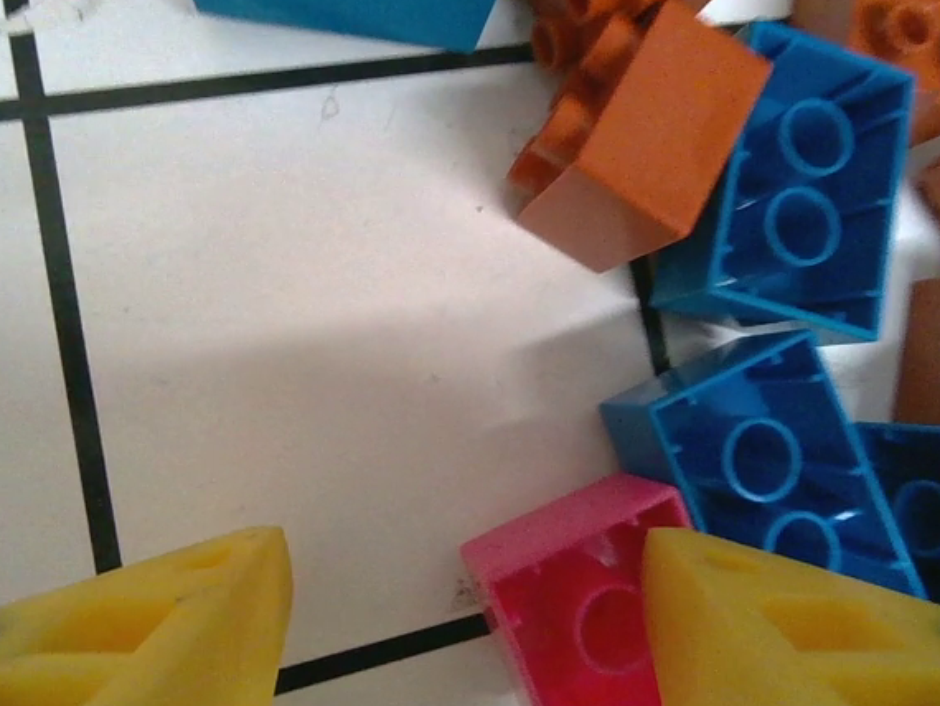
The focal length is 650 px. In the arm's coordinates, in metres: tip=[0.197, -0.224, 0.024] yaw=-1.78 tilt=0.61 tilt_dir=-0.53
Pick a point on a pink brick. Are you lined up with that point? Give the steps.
Pink brick: pixel (576, 599)
Spot straight below the gripper: (438, 533)
Error right in the picture ≈ 0.018 m
Error up in the picture ≈ -0.007 m
Picture right, in the arm's axes = (cos(yaw), sin(yaw)) = (cos(-1.78), sin(-1.78)) = (-0.208, -0.978)
Picture up, in the arm's axes = (-sin(yaw), cos(yaw)) = (0.978, -0.208)
Move = error right · picture right + error up · picture up = 0.018 · (-0.208, -0.978) + (-0.007) · (0.978, -0.208) = (-0.011, -0.016) m
Goal = tip + move = (0.197, -0.224) + (-0.011, -0.016) = (0.186, -0.240) m
Distance to move = √((-0.011)² + (-0.016)²) = 0.019 m
Lined up (within 0.02 m)? 0.019 < 0.02, so yes
